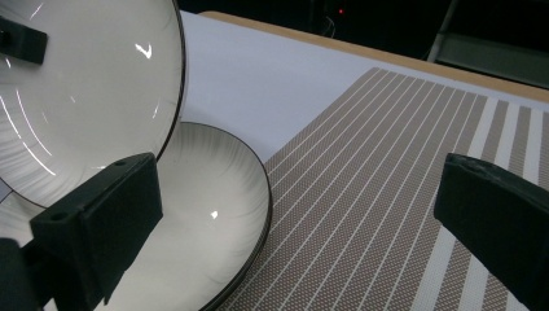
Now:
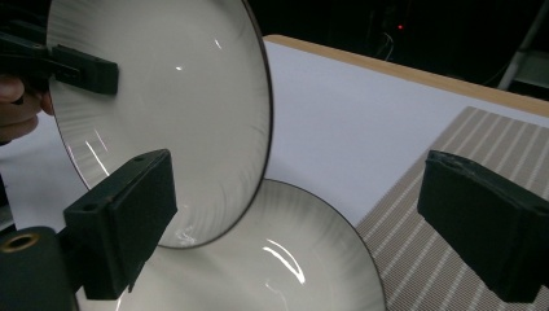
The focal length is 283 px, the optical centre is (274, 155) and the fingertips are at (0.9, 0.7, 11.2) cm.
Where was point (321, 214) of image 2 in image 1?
[229, 146]
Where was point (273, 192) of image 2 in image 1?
[189, 133]
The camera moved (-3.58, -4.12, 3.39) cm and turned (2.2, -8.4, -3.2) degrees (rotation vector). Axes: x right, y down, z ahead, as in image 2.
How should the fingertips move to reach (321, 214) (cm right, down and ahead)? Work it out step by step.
Same point in image 1: (229, 146)
Lens distortion: small
Corrected for the turn = (229, 146) rotated by (-2.2, 8.4, 3.2) degrees = (271, 156)
Shift in y = 156 - 214 = -58 px
Pixels from centre = 156 - 155 = 1 px
Depth = (focal length · move down - pixels from centre · move ahead) / shift = (283 · (-4.12) - 1 · 3.39) / (-58) = (-1165.96 - 3.39) / (-58) = -1169.35 / (-58) = 20.2 cm
Right of the camera = (x - centre x) · depth / focal length = (321 - 274) · 20.2 / 283 = 3.4 cm
Down from the camera = (y - centre y) · depth / focal length = (214 - 155) · 20.2 / 283 = 4.2 cm
From the fingertips = (right, down, depth) - fingertips = (3.4, 4.2, 20.2) - (0.9, 0.7, 11.2) = (2.5, 3.5, 9.0) cm
Between the fingers? no
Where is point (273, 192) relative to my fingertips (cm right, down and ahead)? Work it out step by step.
Same point in image 1: (189, 133)
Lens distortion: small
Corrected for the turn = (189, 133) rotated by (-2.2, 8.4, 3.2) degrees = (234, 141)
Shift in y = 141 - 192 = -51 px
Pixels from centre = 141 - 155 = -14 px
Depth = (focal length · move down - pixels from centre · move ahead) / shift = (283 · (-4.12) - (-14) · 3.39) / (-51) = (-1165.96 - (-47.46)) / (-51) = -1118.5 / (-51) = 21.9 cm
Right of the camera = (x - centre x) · depth / focal length = (273 - 274) · 21.9 / 283 = -0.1 cm
Down from the camera = (y - centre y) · depth / focal length = (192 - 155) · 21.9 / 283 = 2.9 cm
From the fingertips = (right, down, depth) - fingertips = (-0.1, 2.9, 21.9) - (0.9, 0.7, 11.2) = (-1.0, 2.2, 10.7) cm
Between the fingers? no
